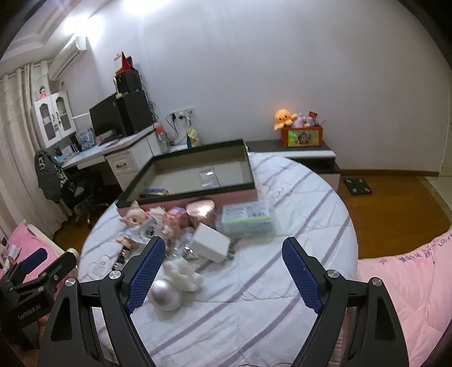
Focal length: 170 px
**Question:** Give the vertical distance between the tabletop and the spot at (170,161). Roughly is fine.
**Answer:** 3 centimeters

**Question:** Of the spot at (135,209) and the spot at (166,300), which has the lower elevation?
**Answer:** the spot at (166,300)

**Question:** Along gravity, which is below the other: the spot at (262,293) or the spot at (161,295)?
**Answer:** the spot at (262,293)

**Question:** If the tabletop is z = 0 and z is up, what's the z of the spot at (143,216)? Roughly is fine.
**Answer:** 3 centimeters

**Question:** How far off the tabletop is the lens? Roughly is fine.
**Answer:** 20 centimeters

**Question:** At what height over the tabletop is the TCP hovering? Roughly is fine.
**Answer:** 10 centimeters

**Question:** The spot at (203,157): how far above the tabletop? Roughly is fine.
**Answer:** 2 centimeters

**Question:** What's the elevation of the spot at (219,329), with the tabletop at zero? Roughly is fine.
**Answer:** 0 centimeters

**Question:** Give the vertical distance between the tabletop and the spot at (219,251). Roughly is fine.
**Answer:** 2 centimeters

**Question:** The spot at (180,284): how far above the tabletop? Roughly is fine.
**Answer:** 3 centimeters

